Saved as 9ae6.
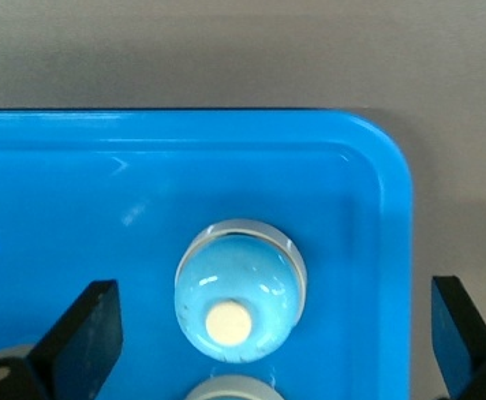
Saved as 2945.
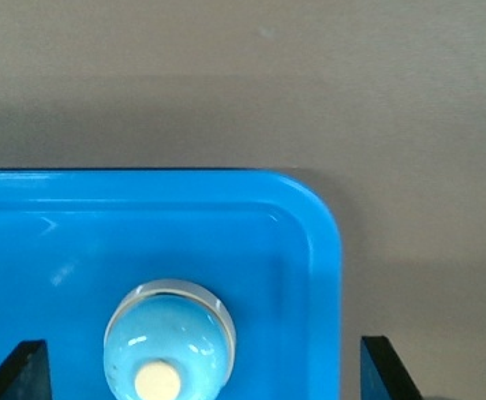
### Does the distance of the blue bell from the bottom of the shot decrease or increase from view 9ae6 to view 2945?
Decrease.

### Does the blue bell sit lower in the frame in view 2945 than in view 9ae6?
Yes.

